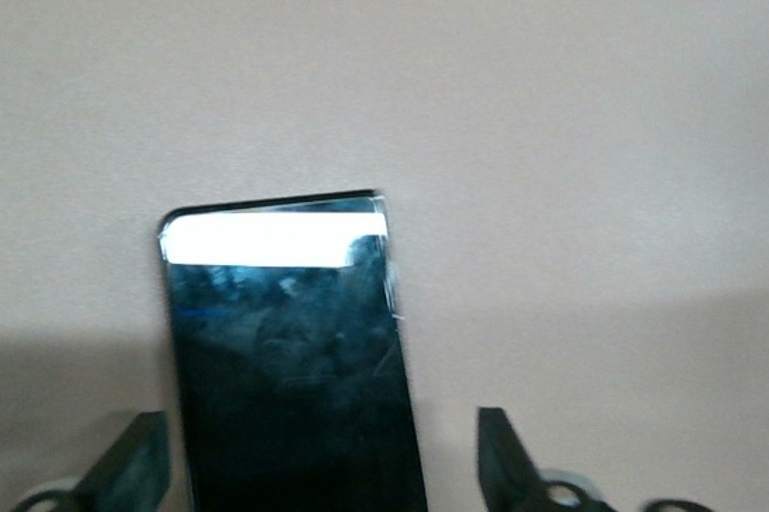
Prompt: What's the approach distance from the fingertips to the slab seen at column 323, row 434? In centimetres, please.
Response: approx. 0.8 cm

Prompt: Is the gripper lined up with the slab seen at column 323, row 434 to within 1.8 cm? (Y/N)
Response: Y

